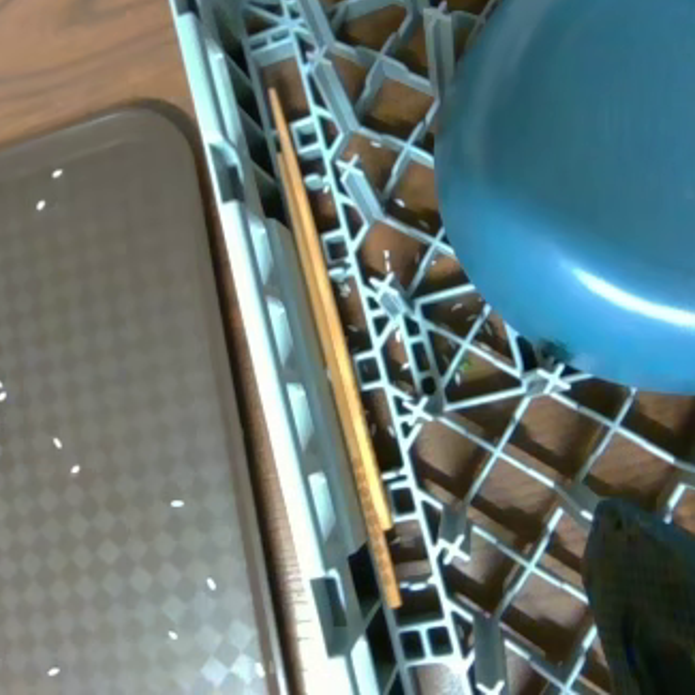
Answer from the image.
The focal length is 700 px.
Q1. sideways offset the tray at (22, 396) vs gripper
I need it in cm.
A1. Maybe 14.7 centimeters to the left.

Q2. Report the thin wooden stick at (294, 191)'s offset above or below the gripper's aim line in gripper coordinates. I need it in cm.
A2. You'd move 2.7 centimeters down.

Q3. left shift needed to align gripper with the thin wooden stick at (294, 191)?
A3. No

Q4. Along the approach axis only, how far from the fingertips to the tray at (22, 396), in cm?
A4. It's 29.5 centimeters.

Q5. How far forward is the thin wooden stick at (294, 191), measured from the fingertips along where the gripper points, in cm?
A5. Something like 28.9 centimeters.

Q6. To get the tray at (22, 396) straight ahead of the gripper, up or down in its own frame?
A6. Move down.

